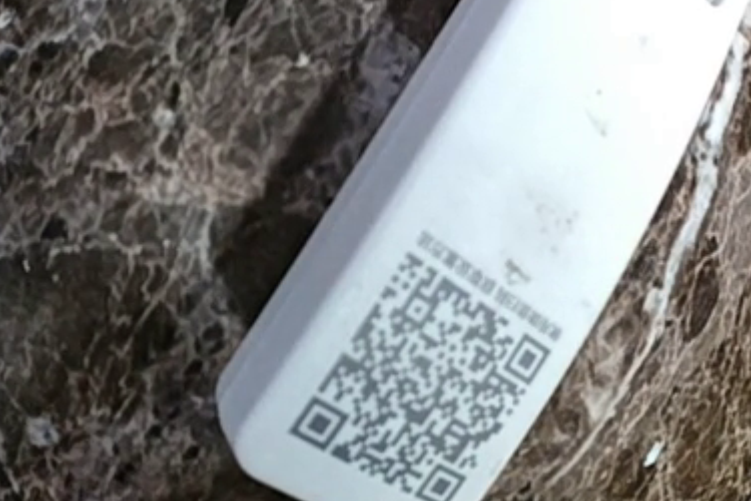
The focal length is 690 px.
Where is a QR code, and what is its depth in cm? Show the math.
Pixel: (437, 367)
Edge pixels: (367, 472), (484, 297)
Size in pixels = sqrt((484 - 367)^2 + (472 - 297)^2) = 211 px
True size ≈ 2.5 cm
Depth = focal length * true size / size in pixels = 690 * 2.5 / 211 = 8.2 cm
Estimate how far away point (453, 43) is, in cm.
8.6
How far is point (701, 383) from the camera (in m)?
0.12
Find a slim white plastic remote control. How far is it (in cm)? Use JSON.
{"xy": [427, 321], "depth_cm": 7.8}
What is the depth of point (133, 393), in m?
0.09
